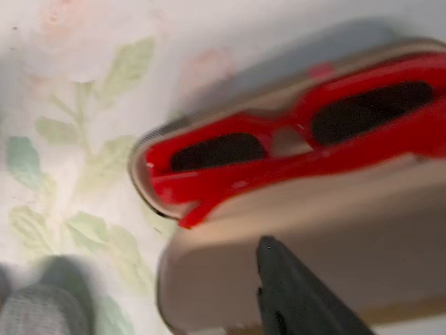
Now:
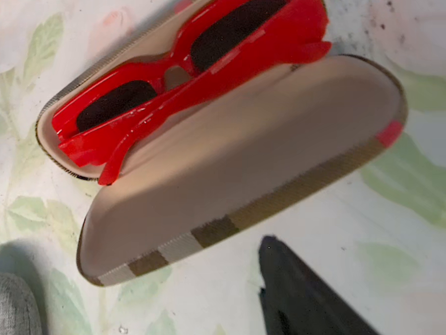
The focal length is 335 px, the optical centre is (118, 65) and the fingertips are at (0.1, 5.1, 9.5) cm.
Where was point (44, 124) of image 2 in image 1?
[140, 154]
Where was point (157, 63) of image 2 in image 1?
[269, 120]
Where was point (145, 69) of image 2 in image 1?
[256, 123]
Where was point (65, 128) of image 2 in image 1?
[158, 162]
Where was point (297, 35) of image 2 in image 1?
[443, 131]
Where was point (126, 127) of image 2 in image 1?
[226, 179]
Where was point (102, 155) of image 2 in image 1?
[190, 199]
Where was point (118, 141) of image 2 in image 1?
[214, 190]
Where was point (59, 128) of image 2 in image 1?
[152, 162]
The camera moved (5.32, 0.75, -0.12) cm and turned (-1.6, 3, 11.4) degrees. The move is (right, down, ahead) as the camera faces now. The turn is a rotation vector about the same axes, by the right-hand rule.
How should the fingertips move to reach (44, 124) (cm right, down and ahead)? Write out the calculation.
Same point in image 1: (140, 154)
Lens distortion: small
Corrected for the turn = (140, 154) rotated by (1.6, -3, -11.4) degrees = (139, 140)
Shift in x = 139 - 44 = 95 px
Pixels from centre = 139 - 118 = 21 px
Depth = (focal length × move right - pixels from centre × move ahead) / shift = (335 × 5.32 - 21 × (-0.12)) / 95 = (1782.2 - (-2.52)) / 95 = 1784.72 / 95 = 18.8 cm
Right of the camera ≈ -4.1 cm
Down from the camera ≈ 3.1 cm
From the fingertips = (right, down, depth) - fingertips = (-4.1, 3.1, 18.8) - (0.1, 5.1, 9.5) = (-4.2, -2.0, 9.3) cm
Between the fingers? no
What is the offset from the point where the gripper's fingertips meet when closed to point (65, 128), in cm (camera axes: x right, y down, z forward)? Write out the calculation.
Same point in image 1: (158, 162)
Lens distortion: small
Corrected for the turn = (158, 162) rotated by (1.6, -3, -11.4) degrees = (157, 143)
Shift in x = 157 - 65 = 92 px
Pixels from centre = 157 - 118 = 39 px
Depth = (focal length × move right - pixels from centre × move ahead) / shift = (335 × 5.32 - 39 × (-0.12)) / 92 = (1782.2 - (-4.68)) / 92 = 1786.88 / 92 = 19.4 cm
Right of the camera ≈ -3.1 cm
Down from the camera ≈ 3.4 cm
From the fingertips = (right, down, depth) - fingertips = (-3.1, 3.4, 19.4) - (0.1, 5.1, 9.5) = (-3.2, -1.7, 9.9) cm
Between the fingers? no
